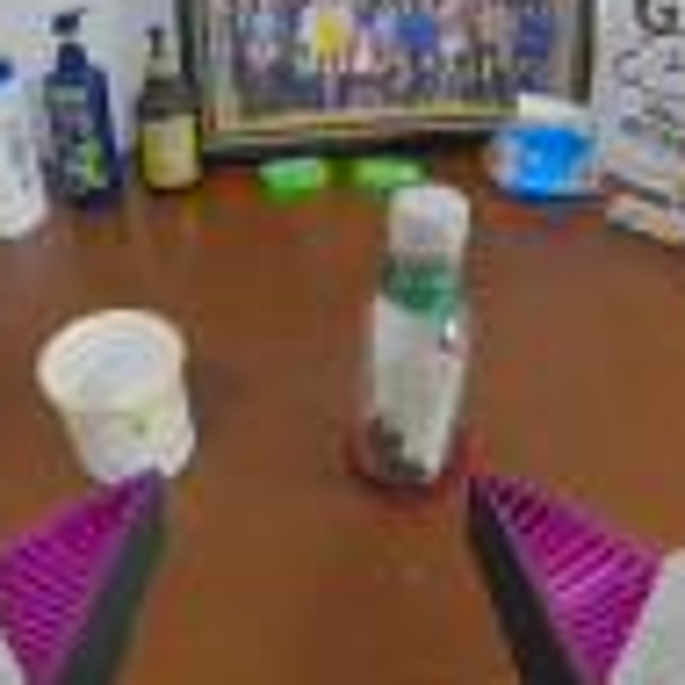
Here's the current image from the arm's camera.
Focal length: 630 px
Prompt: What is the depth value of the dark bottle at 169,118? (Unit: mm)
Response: approximately 670 mm

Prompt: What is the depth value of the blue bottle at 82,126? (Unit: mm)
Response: approximately 634 mm

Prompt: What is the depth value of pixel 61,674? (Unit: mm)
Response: approximately 76 mm

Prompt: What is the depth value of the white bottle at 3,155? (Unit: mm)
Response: approximately 598 mm

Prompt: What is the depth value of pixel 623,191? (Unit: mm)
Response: approximately 762 mm

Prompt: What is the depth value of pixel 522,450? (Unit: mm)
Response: approximately 451 mm

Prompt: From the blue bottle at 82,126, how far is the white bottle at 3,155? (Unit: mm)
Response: approximately 98 mm

